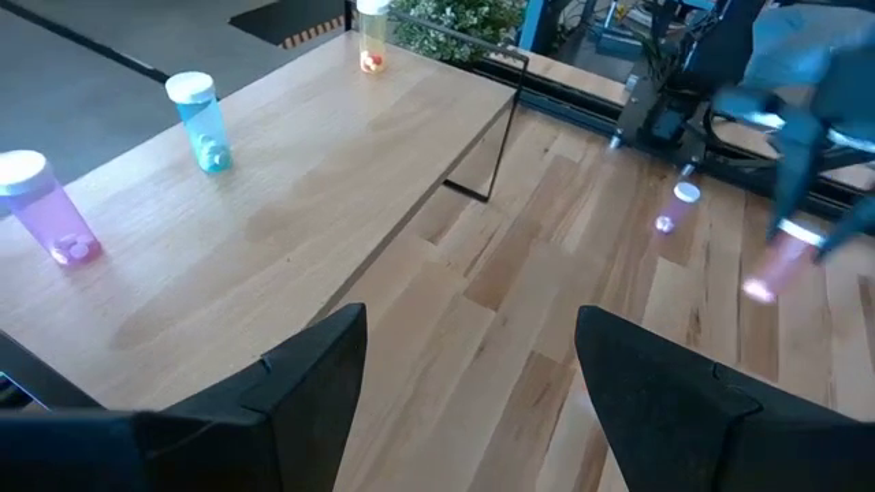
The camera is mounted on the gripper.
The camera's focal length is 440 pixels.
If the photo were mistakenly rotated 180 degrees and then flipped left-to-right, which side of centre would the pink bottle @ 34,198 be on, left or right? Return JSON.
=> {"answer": "left"}
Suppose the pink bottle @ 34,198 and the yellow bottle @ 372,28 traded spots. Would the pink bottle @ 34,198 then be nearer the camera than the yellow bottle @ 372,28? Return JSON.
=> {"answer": "no"}
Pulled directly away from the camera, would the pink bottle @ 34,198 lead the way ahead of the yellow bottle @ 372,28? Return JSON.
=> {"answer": "no"}
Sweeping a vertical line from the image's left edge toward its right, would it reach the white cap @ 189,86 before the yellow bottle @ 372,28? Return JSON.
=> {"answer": "yes"}
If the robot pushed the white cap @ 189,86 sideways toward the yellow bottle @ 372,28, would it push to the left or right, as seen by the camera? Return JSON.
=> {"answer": "right"}
